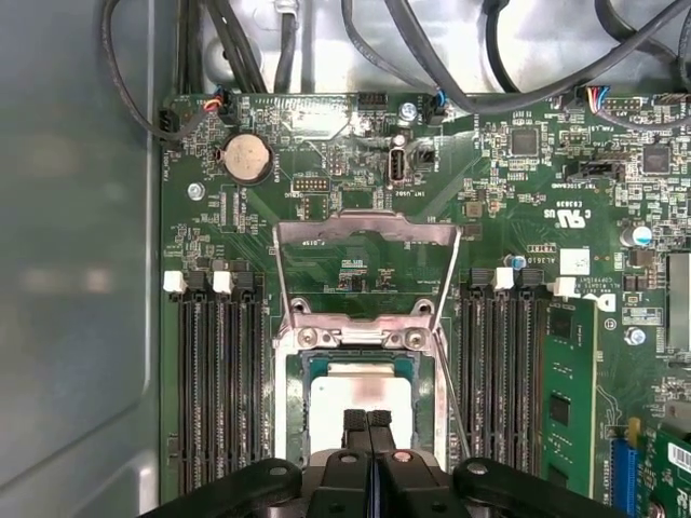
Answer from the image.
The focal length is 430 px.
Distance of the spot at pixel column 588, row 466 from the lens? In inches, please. 6.1 in
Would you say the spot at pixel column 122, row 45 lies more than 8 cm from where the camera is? Yes
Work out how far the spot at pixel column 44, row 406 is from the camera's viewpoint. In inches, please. 4.9 in
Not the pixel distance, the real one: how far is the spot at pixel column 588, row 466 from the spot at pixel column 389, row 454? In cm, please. 8.6 cm
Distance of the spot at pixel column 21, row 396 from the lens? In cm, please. 11.5 cm
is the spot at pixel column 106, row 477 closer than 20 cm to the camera Yes
